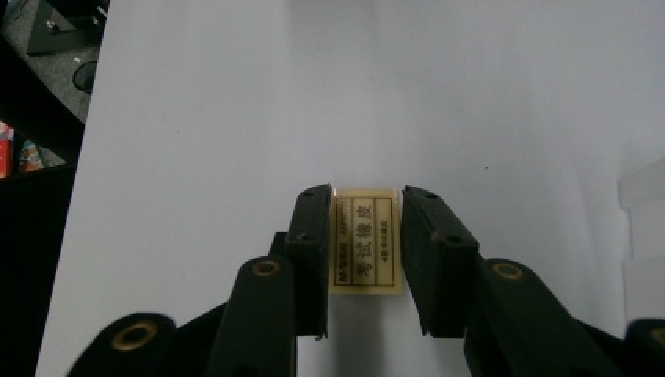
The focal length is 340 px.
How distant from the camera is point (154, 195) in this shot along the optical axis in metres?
0.133

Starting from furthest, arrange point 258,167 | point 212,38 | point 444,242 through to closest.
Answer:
point 212,38 → point 258,167 → point 444,242

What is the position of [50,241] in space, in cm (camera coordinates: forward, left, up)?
(27.7, 23.0, -4.2)

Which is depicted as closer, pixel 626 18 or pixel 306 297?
pixel 306 297

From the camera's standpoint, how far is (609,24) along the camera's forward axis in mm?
137

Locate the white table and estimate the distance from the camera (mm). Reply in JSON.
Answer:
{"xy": [236, 95], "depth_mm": 143}

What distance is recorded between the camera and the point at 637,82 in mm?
128

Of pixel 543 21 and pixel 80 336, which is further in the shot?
pixel 543 21

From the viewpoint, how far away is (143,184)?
0.443ft

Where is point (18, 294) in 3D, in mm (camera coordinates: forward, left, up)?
(255, 236, -79)

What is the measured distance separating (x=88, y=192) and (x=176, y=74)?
2.41 inches

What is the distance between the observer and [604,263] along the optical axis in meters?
0.110

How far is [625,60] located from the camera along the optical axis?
13.1 cm

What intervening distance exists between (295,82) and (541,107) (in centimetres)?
9.7

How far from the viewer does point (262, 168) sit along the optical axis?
0.434ft

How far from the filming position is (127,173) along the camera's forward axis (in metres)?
0.137

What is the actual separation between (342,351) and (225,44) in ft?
0.442
